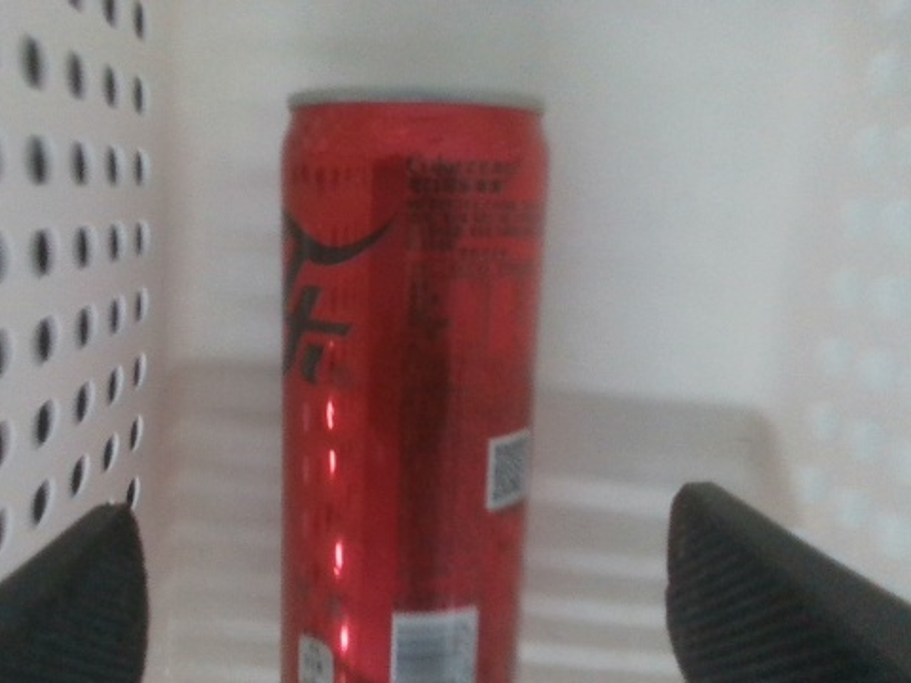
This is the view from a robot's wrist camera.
Q1. If the end effector wanted to touch the red can located at column 414, row 380, how should it shift along each of its own axes? No need to be exact.
A1. right: 0 centimetres, up: 0 centimetres, forward: 5 centimetres

